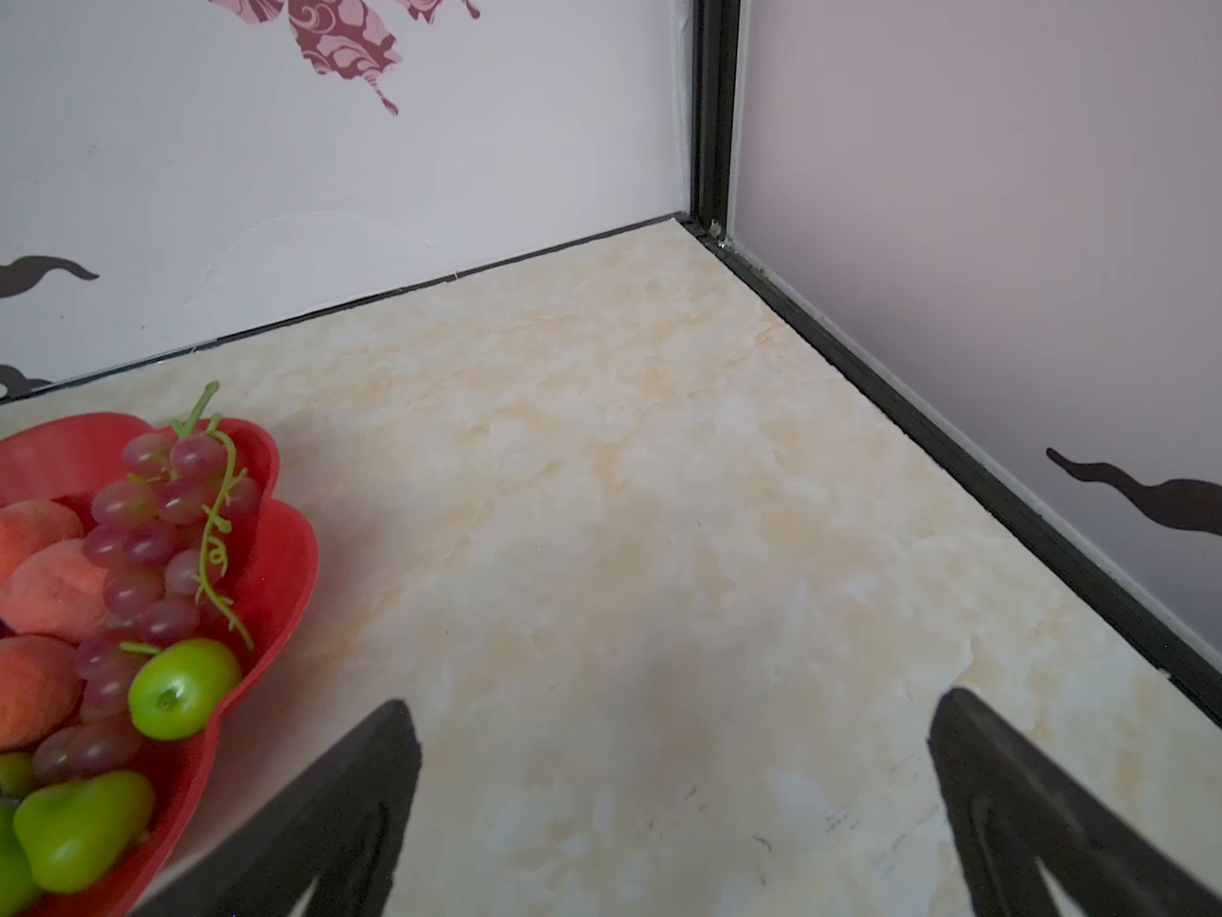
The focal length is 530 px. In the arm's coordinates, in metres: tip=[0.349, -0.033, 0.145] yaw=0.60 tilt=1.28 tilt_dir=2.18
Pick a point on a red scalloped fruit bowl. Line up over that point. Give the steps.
Red scalloped fruit bowl: at (60, 460)
Spot straight below the gripper: (689, 873)
Gap right in the image ~ -0.300 m
Gap up in the image ~ 0.145 m
Image right, in the arm's axes = (cos(yaw), sin(yaw)) = (cos(0.60), sin(0.60)) = (0.825, 0.565)
Image up, in the arm's axes = (-sin(yaw), cos(yaw)) = (-0.565, 0.825)
Move = gap right * image right + gap up * image up = -0.300 * (0.825, 0.565) + 0.145 * (-0.565, 0.825) = (-0.329, -0.050) m
New position = tip + move = (0.349, -0.033) + (-0.329, -0.050) = (0.020, -0.083) m
Length of the move = sqrt((-0.329)**2 + (-0.050)**2) = 0.333 m
Lined up before moving (within 0.02 m)? 0.333 >= 0.02, so no
